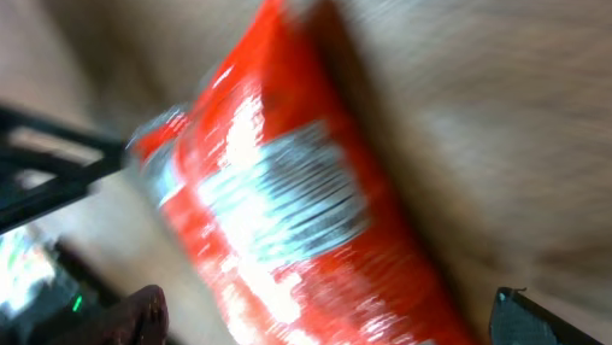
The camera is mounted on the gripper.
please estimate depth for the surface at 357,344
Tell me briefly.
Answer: It's about 11 cm away.
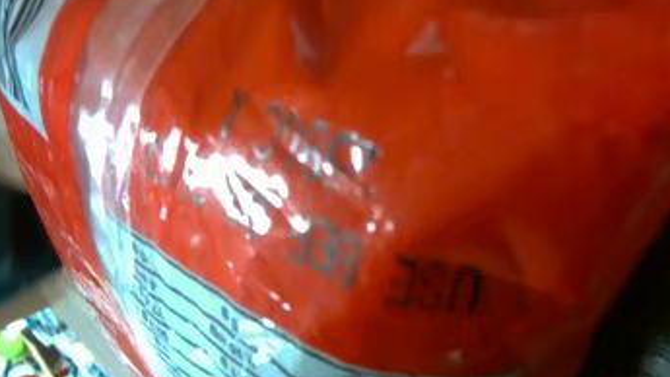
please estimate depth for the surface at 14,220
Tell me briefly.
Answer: It's about 12 cm away.
